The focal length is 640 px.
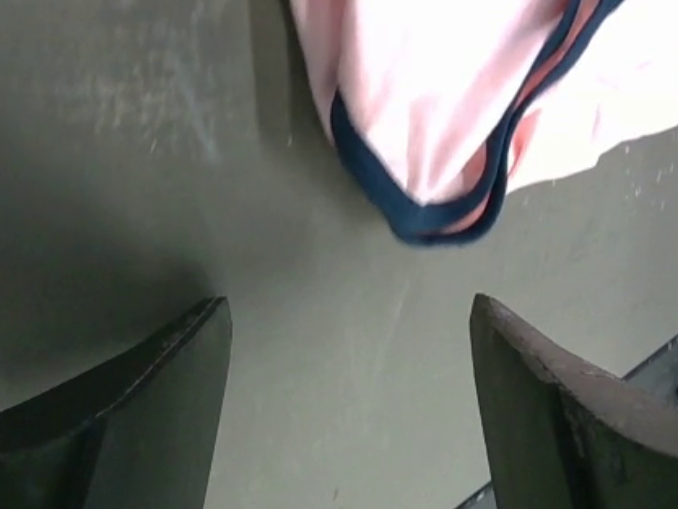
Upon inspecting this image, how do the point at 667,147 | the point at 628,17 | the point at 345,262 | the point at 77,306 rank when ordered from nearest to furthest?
1. the point at 77,306
2. the point at 345,262
3. the point at 628,17
4. the point at 667,147

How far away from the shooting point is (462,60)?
158 millimetres

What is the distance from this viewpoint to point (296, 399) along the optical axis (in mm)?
180

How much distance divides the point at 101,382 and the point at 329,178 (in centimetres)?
8.5

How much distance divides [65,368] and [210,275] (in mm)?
36

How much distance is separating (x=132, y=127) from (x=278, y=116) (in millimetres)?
35

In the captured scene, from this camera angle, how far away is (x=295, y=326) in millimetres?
171

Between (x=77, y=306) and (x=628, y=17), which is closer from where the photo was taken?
(x=77, y=306)

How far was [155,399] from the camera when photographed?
9.4 centimetres

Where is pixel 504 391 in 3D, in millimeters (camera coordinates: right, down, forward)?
(30, 24, 114)

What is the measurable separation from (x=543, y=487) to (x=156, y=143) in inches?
3.72

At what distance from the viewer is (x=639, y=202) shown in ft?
0.95

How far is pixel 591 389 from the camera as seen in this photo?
9.1 centimetres

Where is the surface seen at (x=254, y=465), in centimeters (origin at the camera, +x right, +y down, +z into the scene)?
(-2.3, 5.8, 17.7)

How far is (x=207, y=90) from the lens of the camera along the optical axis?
0.434ft

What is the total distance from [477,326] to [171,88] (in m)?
0.08

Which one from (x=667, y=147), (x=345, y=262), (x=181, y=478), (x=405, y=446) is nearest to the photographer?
(x=181, y=478)

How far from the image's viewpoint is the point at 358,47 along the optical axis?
0.13m

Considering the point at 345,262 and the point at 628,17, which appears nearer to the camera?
the point at 345,262

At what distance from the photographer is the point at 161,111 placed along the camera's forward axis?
127 millimetres

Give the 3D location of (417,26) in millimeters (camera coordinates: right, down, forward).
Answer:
(17, -50, 137)

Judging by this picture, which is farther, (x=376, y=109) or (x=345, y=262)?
(x=345, y=262)

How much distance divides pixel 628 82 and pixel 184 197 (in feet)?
0.54
